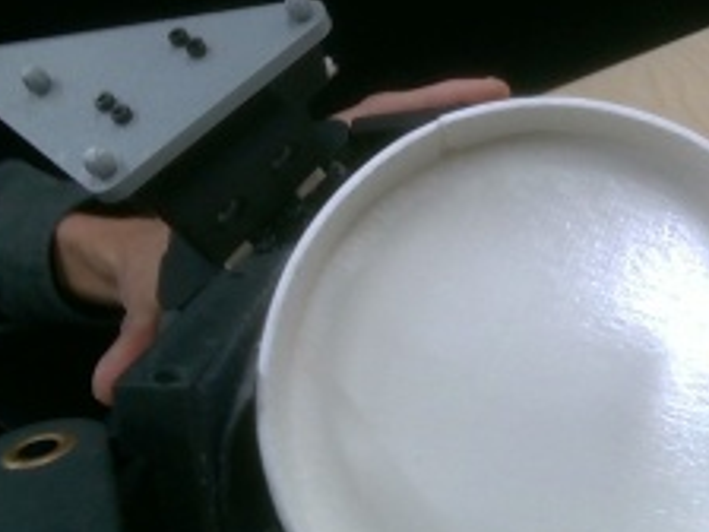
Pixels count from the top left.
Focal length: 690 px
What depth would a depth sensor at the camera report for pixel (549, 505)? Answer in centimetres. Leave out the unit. 7.2
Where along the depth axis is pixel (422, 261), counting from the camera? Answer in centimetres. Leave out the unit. 8.0
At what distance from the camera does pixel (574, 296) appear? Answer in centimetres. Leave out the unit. 7.7
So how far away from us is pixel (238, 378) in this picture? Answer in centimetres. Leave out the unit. 7.9
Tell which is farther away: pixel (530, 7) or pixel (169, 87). pixel (530, 7)
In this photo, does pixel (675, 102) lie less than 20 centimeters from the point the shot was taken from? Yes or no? no
